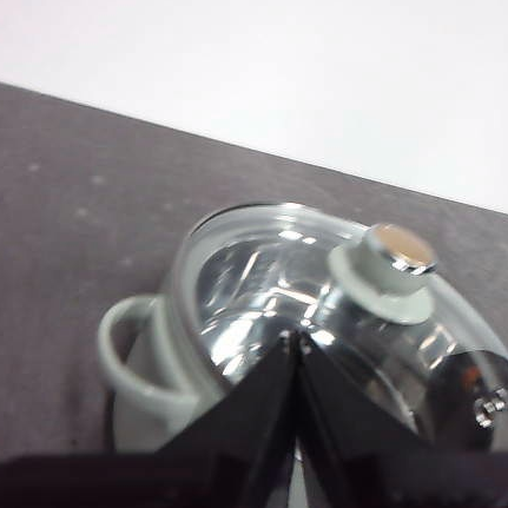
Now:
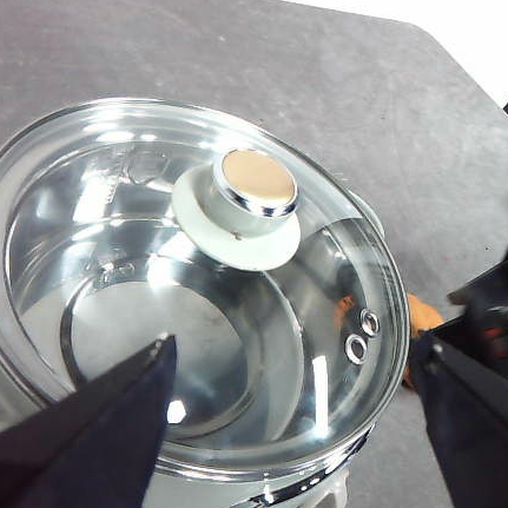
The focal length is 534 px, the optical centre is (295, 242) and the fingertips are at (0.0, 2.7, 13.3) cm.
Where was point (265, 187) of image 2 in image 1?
[409, 253]
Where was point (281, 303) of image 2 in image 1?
[392, 397]
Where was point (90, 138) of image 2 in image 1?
[268, 230]
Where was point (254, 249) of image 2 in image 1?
[395, 305]
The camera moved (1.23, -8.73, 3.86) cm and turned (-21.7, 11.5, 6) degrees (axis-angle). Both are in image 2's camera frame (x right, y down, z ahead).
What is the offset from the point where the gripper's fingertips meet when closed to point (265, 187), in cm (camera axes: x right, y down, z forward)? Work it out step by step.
In image 1: (409, 253)
Lens distortion: small
Corrected for the turn = (409, 253) rotated by (21.7, -11.5, -6) degrees = (293, 37)
Parallax in y = 37 - 187 = -150 px
Pixels from centre = 37 - 242 = -205 px
Depth = (focal length · move down - pixels from centre · move ahead) / parallax = (534 · (-8.73) - (-205) · 3.86) / (-150) = (-4661.82 - (-791.3)) / (-150) = -3870.52 / (-150) = 25.8 cm
Right of the camera = (x - centre x) · depth / focal length = (265 - 295) · 25.8 / 534 = -1.4 cm
Down from the camera = (y - centre y) · depth / focal length = (187 - 242) · 25.8 / 534 = -2.7 cm
From the fingertips = (right, down, depth) - fingertips = (-1.4, -2.7, 25.8) - (0.0, 2.7, 13.3) = (-1.4, -5.4, 12.5) cm
Is that point where the fingertips would close? no
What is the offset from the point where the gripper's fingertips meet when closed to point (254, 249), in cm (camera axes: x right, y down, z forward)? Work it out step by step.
In image 1: (395, 305)
Lens distortion: small
Corrected for the turn = (395, 305) rotated by (21.7, -11.5, -6) degrees = (282, 94)
Parallax in y = 94 - 249 = -155 px
Pixels from centre = 94 - 242 = -148 px
Depth = (focal length · move down - pixels from centre · move ahead) / parallax = (534 · (-8.73) - (-148) · 3.86) / (-155) = (-4661.82 - (-571.28)) / (-155) = -4090.54 / (-155) = 26.4 cm
Right of the camera = (x - centre x) · depth / focal length = (254 - 295) · 26.4 / 534 = -2.0 cm
Down from the camera = (y - centre y) · depth / focal length = (249 - 242) · 26.4 / 534 = 0.3 cm
From the fingertips = (right, down, depth) - fingertips = (-2.0, 0.3, 26.4) - (0.0, 2.7, 13.3) = (-2.0, -2.4, 13.1) cm
Is that point where the fingertips would close? no
